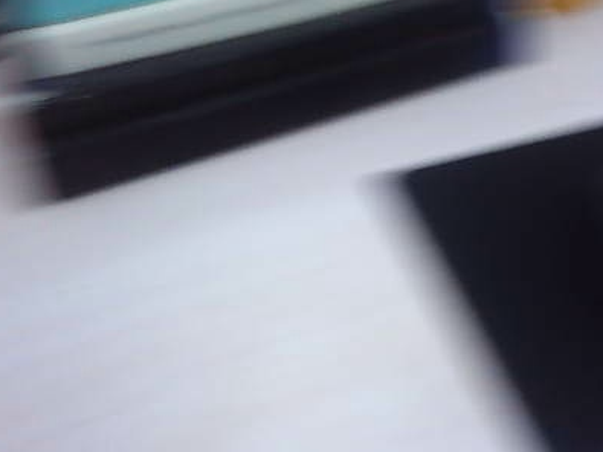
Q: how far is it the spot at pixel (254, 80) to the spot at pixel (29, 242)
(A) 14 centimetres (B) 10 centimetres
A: (A) 14 centimetres
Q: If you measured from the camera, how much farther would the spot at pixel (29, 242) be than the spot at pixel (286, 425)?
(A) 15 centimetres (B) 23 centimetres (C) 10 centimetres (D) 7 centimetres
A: (C) 10 centimetres
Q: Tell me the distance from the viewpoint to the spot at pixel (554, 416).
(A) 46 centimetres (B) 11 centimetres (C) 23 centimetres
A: (C) 23 centimetres
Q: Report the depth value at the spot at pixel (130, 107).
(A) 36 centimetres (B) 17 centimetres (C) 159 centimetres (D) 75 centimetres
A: (A) 36 centimetres
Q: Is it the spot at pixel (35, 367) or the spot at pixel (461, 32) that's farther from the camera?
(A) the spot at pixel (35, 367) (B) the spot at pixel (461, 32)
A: (B) the spot at pixel (461, 32)
